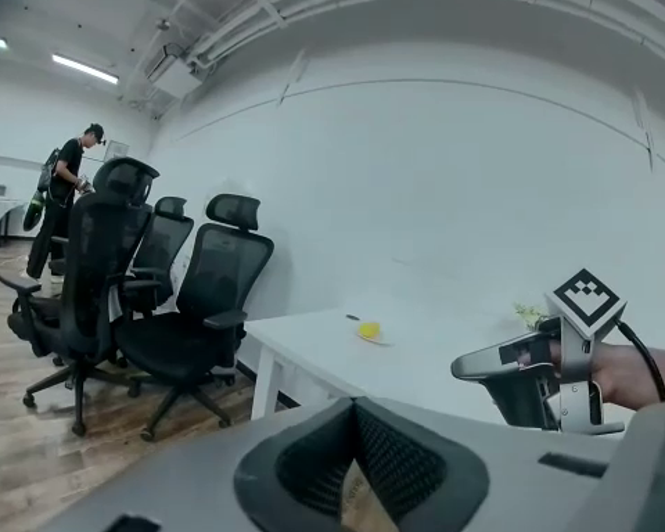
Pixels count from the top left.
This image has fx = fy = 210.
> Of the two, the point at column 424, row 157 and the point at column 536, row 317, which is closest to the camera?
point at column 536, row 317
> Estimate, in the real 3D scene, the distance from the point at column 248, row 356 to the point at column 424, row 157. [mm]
1707
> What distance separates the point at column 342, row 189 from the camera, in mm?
1178
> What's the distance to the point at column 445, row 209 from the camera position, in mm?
904
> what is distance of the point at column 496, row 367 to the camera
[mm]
161
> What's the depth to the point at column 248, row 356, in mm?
1414
